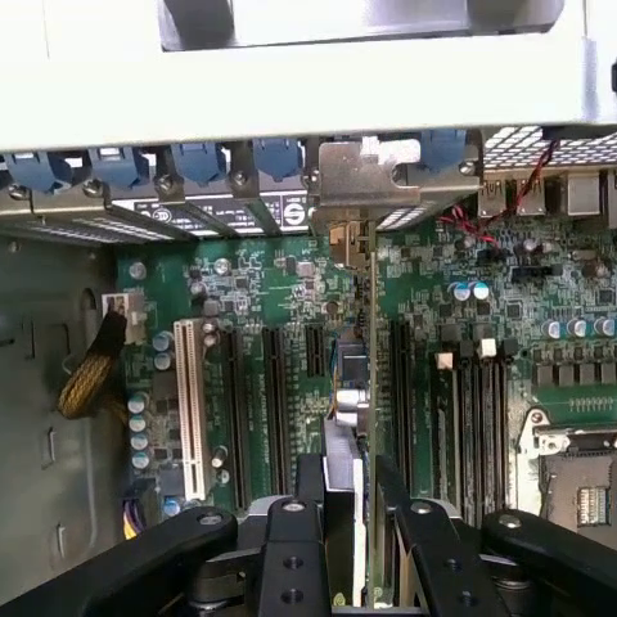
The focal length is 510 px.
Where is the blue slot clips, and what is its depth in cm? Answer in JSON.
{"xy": [194, 165], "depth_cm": 12.5}
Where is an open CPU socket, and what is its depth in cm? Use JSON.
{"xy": [586, 476], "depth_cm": 25.0}
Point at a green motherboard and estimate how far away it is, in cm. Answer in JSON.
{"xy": [257, 282], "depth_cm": 24.8}
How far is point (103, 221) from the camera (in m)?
0.164
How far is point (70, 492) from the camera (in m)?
0.206
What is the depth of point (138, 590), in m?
0.082
